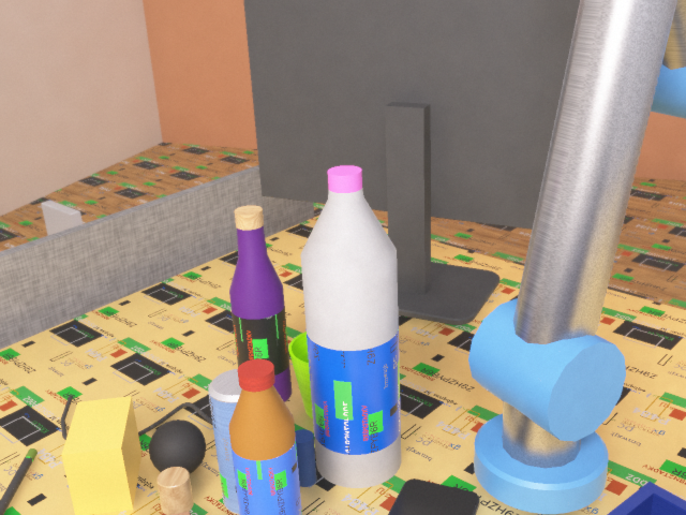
| depth to the cylinder at (175, 490) (centimeters) | 74.7 |
| depth to the ball at (177, 445) (centimeters) | 78.3 |
| depth to the block at (103, 456) (centimeters) | 74.3 |
